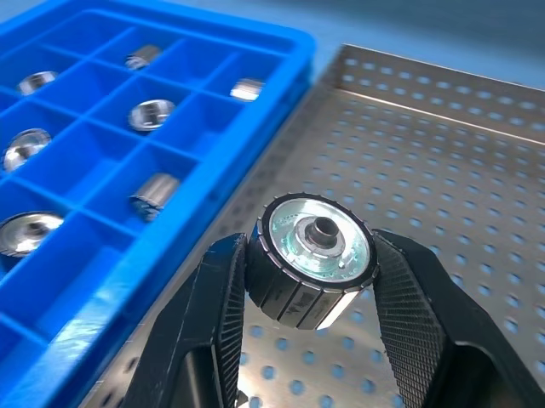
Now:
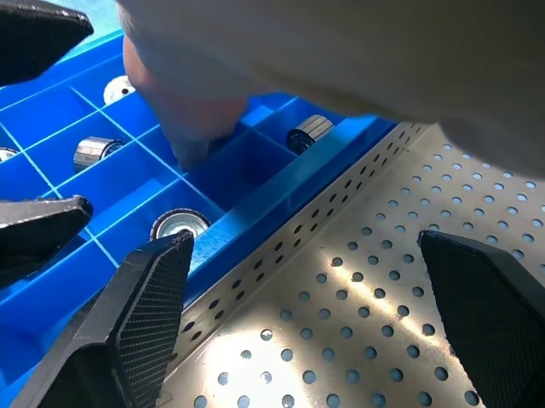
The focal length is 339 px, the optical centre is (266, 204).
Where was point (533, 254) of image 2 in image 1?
hidden
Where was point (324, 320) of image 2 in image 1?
out of view
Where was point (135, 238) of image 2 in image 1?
out of view
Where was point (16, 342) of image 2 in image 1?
out of view
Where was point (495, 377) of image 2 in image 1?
on the gripper
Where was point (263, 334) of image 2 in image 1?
out of view
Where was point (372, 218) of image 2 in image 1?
hidden
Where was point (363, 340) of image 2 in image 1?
out of view
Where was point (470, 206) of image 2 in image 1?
hidden
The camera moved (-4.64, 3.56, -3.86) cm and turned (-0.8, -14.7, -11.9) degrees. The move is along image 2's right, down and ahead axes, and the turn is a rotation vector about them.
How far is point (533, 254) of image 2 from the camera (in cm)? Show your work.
Match in image 1: hidden, so can't triangulate
Depth ≈ 21.1 cm
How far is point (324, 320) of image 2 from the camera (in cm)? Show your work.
Match in image 1: out of view, so can't triangulate
Depth ≈ 19.1 cm
